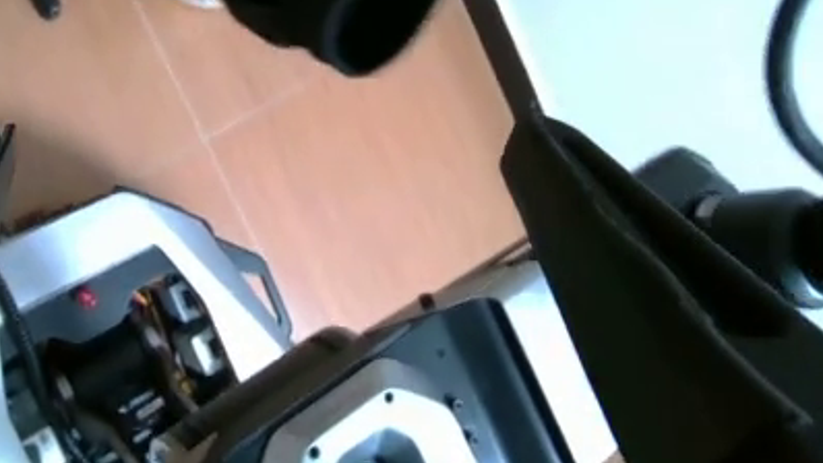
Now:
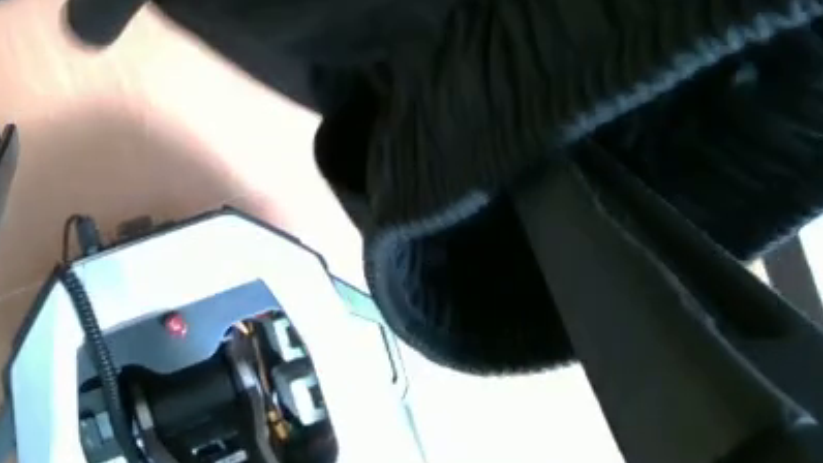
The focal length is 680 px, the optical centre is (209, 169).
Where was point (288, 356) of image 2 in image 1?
[186, 317]
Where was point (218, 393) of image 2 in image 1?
[128, 358]
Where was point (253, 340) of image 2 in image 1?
[152, 308]
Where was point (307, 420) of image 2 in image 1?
[209, 372]
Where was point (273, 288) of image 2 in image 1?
[168, 253]
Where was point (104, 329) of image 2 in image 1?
[21, 307]
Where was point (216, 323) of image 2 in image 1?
[121, 292]
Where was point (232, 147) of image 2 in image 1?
[112, 142]
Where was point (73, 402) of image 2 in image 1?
out of view
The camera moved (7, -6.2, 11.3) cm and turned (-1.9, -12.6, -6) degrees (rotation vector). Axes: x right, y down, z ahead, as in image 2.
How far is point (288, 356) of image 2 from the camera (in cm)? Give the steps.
In image 1: (186, 317)
Lens distortion: small
With the camera's turn undone = (186, 317) rotated by (1.9, 12.6, 6) degrees = (322, 300)
Shift in y = 300 - 356 = -56 px
Pixels from centre = 300 - 169 = 131 px
Depth = (focal length × move down - pixels from centre × move ahead) / shift = (680 × (-6.2) - 131 × 11.3) / (-56) = (-4216 - 1480.3) / (-56) = -5696.3 / (-56) = 101.7 cm
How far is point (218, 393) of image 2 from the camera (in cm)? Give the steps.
In image 1: (128, 358)
Lens distortion: small
With the camera's turn undone = (128, 358) rotated by (1.9, 12.6, 6) degrees = (260, 331)
Shift in y = 331 - 393 = -62 px
Pixels from centre = 331 - 169 = 162 px
Depth = (focal length × move down - pixels from centre × move ahead) / shift = (680 × (-6.2) - 162 × 11.3) / (-62) = (-4216 - 1830.6) / (-62) = -6046.6 / (-62) = 97.5 cm
